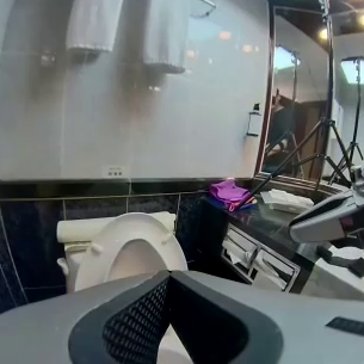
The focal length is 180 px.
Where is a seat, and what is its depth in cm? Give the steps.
Pixel: (146, 225)
Edge pixels: (83, 256), (176, 238)
Size in pixels = sqrt((176 - 83)^2 + (256 - 238)^2) = 95 px
Physical size: about 27.8 cm
Depth = focal length * physical size / size in pixels = 180 * 27.8 / 95 = 52.7 cm
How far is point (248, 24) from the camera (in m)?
0.705
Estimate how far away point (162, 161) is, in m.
0.705
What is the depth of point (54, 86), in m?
0.471
